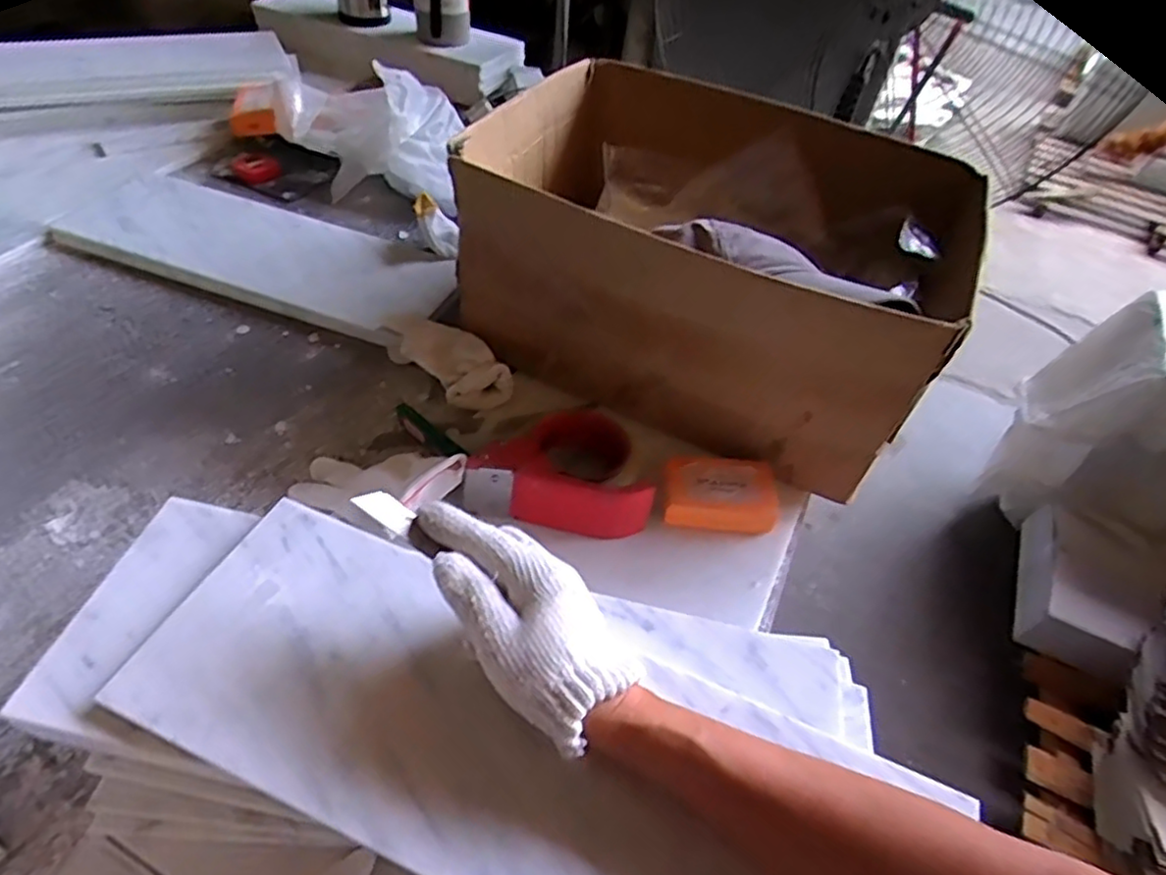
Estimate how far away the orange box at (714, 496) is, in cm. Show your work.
Edges: (665, 491), (779, 500)
Actual size ≈ 9.8 cm
Apparent size = sqrt((779 - 665)^2 + (500 - 491)^2) = 114 px
Focal length ≈ 680 px
Depth = focal length * actual size / apparent size = 680 * 9.8 / 114 = 58.5 cm
